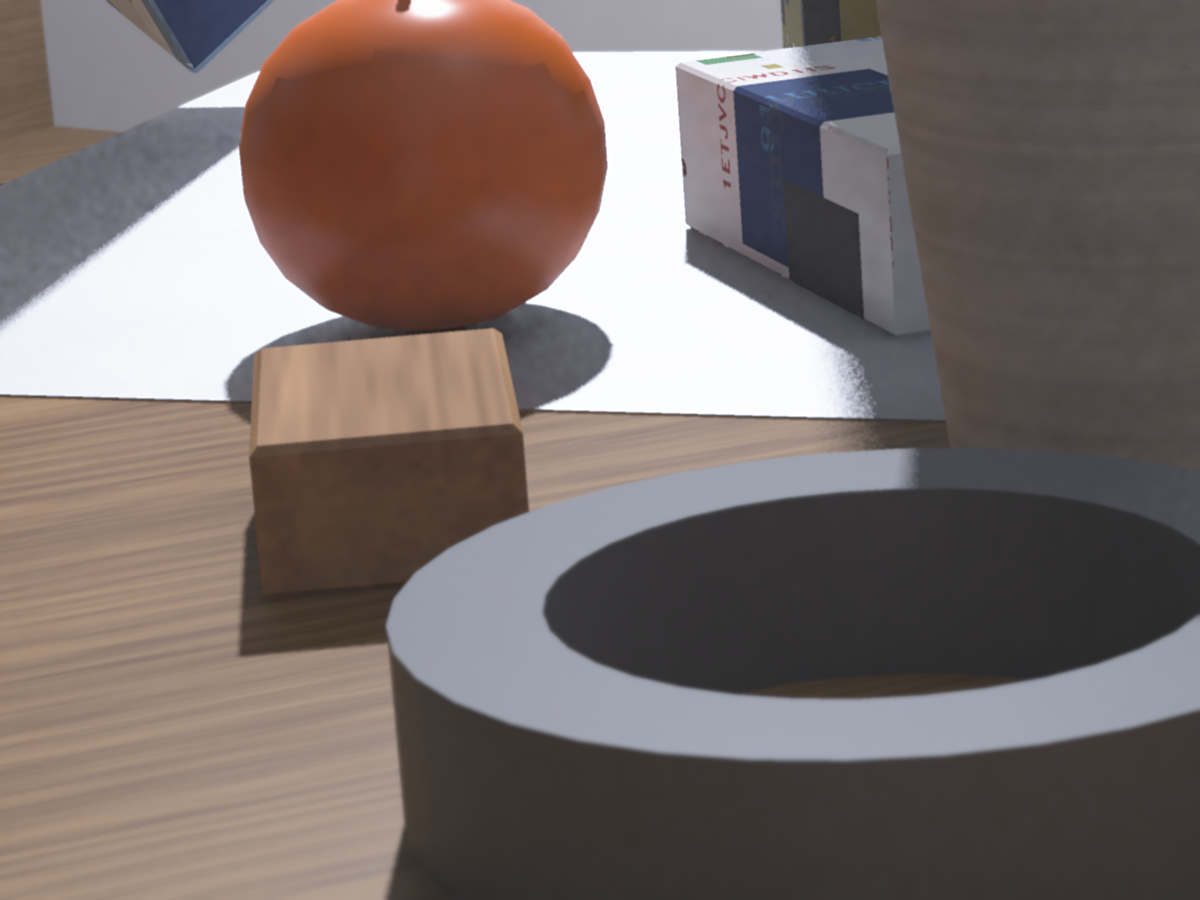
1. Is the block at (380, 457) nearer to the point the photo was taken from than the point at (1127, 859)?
Nope.
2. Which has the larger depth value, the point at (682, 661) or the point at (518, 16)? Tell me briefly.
I'd go with the point at (518, 16).
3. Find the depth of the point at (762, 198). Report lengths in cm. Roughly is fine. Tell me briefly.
The depth is 68cm.
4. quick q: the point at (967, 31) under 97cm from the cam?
Yep.
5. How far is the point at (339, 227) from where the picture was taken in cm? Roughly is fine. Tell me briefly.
Roughly 63cm from the viewpoint.
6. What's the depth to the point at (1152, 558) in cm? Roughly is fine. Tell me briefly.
45cm, roughly.
